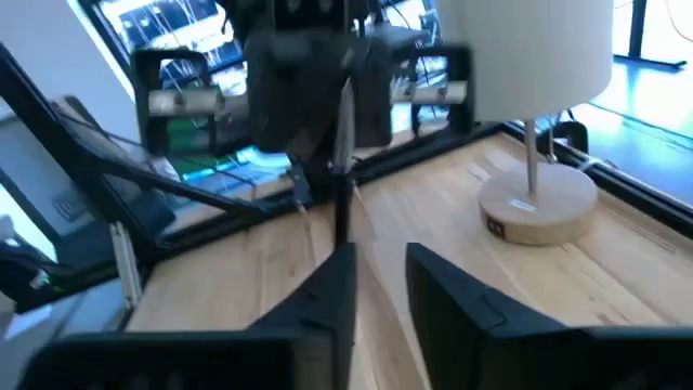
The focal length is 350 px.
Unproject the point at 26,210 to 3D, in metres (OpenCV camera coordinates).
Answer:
(-1.545, 0.070, 1.647)

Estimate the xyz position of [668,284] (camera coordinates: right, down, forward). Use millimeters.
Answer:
(307, 86, 338)

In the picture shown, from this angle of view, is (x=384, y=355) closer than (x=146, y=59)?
No

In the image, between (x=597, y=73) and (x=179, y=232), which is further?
(x=179, y=232)

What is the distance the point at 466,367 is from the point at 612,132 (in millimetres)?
2524

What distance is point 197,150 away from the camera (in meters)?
0.188

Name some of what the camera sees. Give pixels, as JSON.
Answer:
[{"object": "thin dark makeup brush", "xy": [341, 190]}]

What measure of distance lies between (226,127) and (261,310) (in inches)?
14.23

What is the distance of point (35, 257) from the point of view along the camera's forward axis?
2.189 ft

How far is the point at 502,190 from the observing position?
48.2 centimetres

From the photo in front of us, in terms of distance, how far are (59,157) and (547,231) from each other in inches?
28.19

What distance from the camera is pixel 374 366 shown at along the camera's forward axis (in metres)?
0.364

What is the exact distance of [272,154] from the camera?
0.568ft

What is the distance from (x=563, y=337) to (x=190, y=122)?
19.2 centimetres

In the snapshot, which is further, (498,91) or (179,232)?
(179,232)

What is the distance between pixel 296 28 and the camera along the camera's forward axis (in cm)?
20.6

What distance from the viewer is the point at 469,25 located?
0.317 metres

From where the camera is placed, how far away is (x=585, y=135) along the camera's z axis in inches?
21.94
